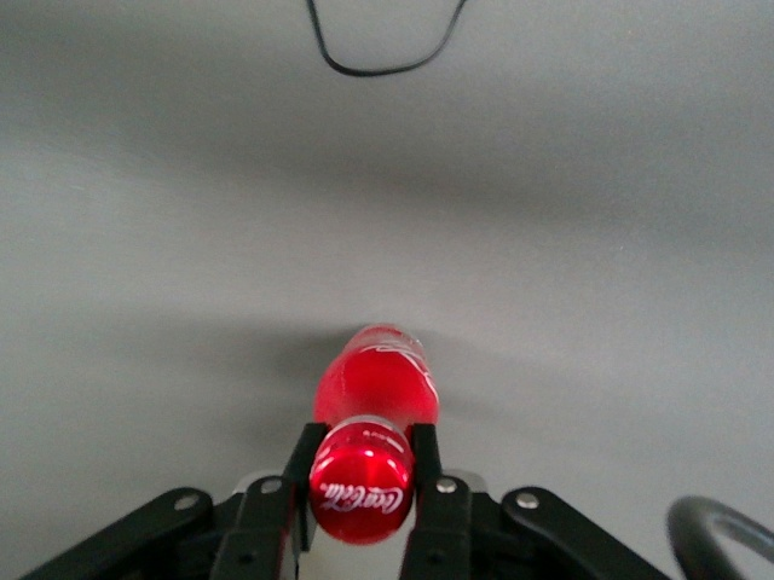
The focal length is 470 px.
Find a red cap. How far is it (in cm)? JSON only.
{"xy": [360, 488], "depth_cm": 10.9}
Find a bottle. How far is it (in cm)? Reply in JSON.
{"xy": [377, 389], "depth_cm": 15.5}
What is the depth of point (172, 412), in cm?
32.9
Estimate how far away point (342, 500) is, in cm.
10.9
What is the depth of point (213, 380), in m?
0.327
